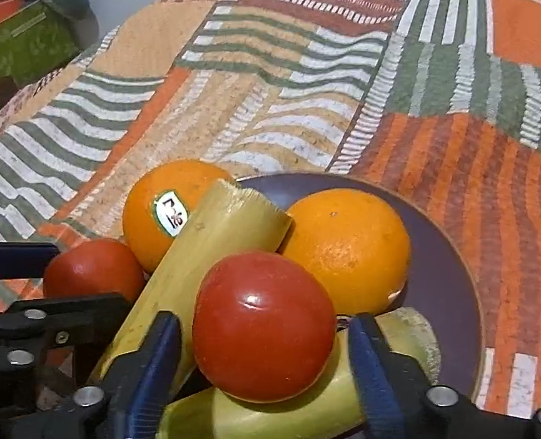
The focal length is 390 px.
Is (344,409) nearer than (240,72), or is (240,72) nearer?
(344,409)

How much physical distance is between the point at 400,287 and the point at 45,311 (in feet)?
0.46

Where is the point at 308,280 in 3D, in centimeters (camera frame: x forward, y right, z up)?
(11.3, 1.1, -1.8)

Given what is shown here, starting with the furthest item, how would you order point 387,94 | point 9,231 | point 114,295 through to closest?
1. point 387,94
2. point 9,231
3. point 114,295

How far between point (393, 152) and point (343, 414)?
0.589ft

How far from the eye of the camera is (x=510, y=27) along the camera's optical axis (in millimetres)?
340

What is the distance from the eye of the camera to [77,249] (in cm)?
16.8

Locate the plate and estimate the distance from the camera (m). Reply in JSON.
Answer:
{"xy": [452, 277], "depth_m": 0.164}

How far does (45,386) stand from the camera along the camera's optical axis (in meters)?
0.17

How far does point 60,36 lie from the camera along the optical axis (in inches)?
50.04

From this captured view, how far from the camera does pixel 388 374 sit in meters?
0.08

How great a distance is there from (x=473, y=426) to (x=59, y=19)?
1703mm

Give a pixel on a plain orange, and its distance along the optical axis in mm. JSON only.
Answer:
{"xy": [346, 247], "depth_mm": 149}

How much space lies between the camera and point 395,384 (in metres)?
0.08

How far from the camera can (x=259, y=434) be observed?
0.12 meters

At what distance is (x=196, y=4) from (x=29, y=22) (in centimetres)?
119.1

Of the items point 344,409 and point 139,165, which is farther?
point 139,165

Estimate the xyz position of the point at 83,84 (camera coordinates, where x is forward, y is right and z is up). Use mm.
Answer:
(375, -206, 151)

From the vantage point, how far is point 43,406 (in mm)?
158
